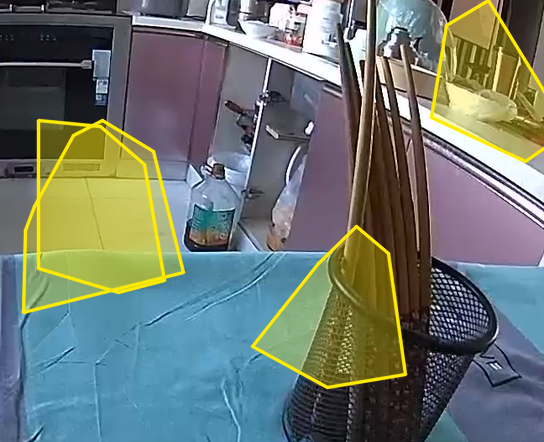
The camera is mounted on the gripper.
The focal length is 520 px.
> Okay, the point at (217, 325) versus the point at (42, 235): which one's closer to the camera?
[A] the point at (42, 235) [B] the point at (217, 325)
[B]
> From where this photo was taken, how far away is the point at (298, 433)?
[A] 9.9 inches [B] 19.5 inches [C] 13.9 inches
[A]
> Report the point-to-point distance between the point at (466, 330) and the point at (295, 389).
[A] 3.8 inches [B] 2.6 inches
[A]
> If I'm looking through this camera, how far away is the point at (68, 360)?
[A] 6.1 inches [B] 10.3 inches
[B]
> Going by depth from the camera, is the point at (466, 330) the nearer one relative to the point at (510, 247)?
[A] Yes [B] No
[A]
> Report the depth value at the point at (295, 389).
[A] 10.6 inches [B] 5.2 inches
[A]
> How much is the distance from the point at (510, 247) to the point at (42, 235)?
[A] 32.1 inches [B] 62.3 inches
[B]
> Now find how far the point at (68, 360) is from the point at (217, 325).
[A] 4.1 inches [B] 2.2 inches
[A]
